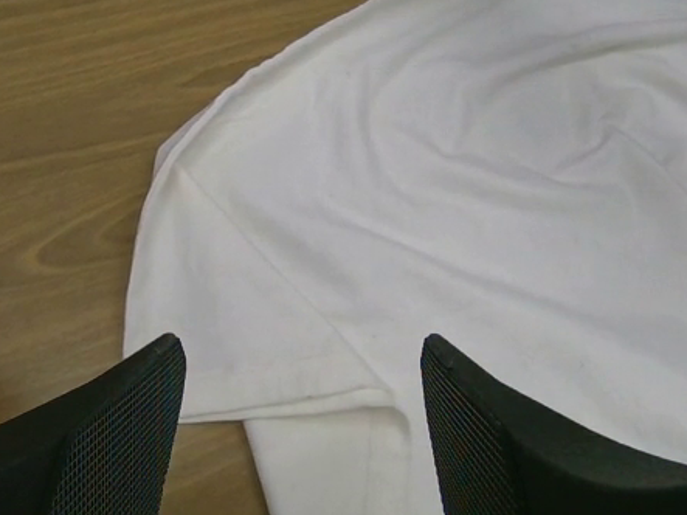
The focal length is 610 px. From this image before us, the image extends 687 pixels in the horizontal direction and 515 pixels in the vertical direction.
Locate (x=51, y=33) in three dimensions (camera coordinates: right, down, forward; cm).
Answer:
(-16.7, -12.8, 34.2)

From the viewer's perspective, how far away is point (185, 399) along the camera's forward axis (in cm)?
29.4

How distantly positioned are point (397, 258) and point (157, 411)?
238mm

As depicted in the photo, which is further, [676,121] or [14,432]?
[676,121]

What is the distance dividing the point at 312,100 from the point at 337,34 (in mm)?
52

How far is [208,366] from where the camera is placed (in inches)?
11.84

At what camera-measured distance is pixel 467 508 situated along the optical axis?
101 mm

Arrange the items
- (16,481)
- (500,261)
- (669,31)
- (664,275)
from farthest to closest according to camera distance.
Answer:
(669,31), (664,275), (500,261), (16,481)

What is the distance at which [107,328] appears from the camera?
0.297 meters

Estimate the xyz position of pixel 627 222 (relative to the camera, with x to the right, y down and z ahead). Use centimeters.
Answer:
(18.4, -2.2, 39.8)

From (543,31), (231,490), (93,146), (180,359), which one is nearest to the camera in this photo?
(180,359)

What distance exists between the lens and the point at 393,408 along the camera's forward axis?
31.8 centimetres

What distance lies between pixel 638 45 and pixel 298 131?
0.278 m

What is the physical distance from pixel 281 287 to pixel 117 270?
85mm

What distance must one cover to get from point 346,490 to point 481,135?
0.759ft

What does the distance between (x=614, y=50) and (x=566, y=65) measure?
0.049 metres

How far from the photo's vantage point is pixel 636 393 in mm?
358

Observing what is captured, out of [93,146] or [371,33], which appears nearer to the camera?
[93,146]

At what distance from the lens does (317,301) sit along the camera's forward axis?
12.86 inches

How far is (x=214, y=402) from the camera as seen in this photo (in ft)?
0.972

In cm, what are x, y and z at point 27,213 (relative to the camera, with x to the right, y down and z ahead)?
(-16.2, -2.3, 30.5)

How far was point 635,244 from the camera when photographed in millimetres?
393

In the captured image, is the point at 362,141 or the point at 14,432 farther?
the point at 362,141
